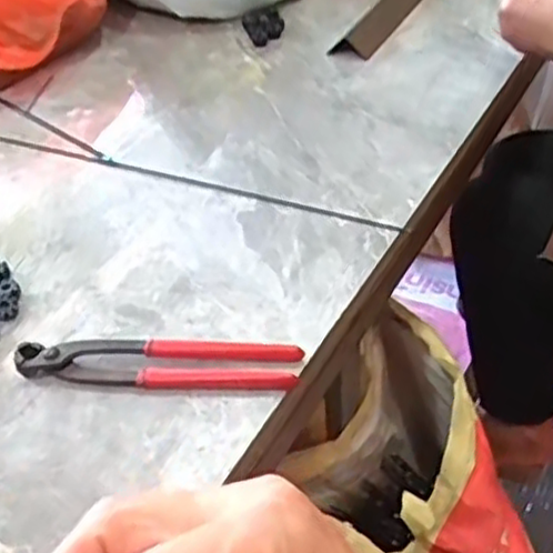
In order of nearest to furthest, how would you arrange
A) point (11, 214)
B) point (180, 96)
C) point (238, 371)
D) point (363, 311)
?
1. point (238, 371)
2. point (363, 311)
3. point (11, 214)
4. point (180, 96)

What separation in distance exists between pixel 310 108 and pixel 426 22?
0.216 meters

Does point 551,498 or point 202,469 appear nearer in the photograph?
point 202,469

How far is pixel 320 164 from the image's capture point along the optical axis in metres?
0.728

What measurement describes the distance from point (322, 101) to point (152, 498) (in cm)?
64.1

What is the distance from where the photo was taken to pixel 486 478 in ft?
2.190

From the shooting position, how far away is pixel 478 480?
0.662 meters

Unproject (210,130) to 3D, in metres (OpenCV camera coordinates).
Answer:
(-0.066, -0.147, 0.790)

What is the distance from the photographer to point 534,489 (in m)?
1.282

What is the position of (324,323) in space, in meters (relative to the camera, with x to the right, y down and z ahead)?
(0.036, 0.035, 0.585)

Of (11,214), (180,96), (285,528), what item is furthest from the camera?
(180,96)

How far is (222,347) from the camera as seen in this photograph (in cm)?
56.2

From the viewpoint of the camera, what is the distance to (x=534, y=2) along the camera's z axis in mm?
692

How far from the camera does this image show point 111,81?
886 mm

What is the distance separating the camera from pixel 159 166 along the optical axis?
0.766 meters

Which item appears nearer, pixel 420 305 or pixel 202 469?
pixel 202 469

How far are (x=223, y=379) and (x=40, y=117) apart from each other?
428 mm

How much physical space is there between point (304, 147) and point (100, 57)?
308mm

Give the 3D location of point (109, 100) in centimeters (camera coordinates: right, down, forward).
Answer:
(-18.4, -19.4, 86.7)

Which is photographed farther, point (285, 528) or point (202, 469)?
point (202, 469)

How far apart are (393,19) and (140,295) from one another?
0.484 meters

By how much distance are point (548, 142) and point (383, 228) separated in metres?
0.403

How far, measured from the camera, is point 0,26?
821 mm
